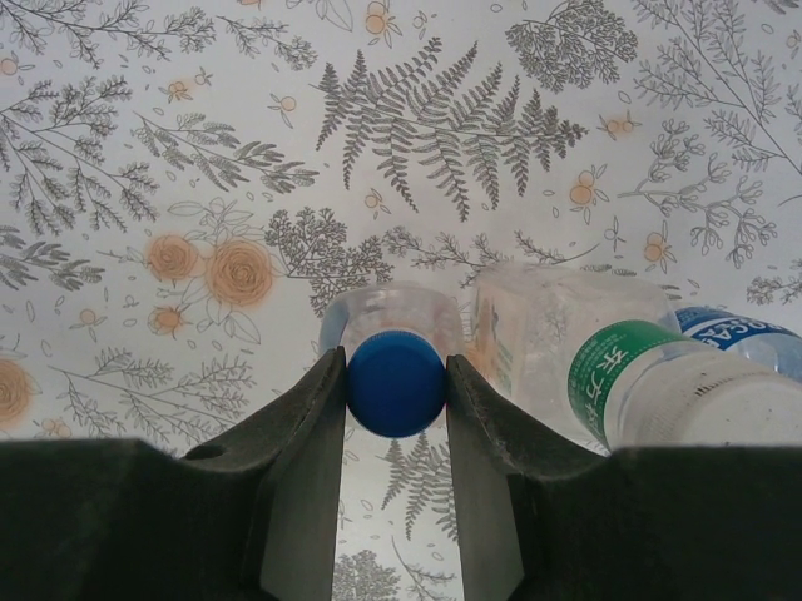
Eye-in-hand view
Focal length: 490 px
The distance from the camera to the blue bottle cap located at 396,382 comes out to 141 mm.
